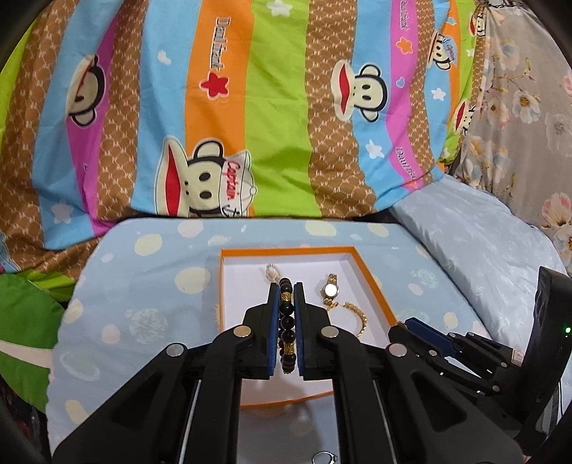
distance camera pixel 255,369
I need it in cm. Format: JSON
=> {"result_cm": 6.3}
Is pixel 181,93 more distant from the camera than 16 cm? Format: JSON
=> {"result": true}
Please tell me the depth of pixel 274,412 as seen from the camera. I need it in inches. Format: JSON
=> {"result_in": 6.4}
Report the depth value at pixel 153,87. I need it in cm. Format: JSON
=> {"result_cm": 30.2}
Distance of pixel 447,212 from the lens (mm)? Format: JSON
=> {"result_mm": 504}
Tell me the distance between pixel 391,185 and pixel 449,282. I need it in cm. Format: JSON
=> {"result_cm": 28.6}
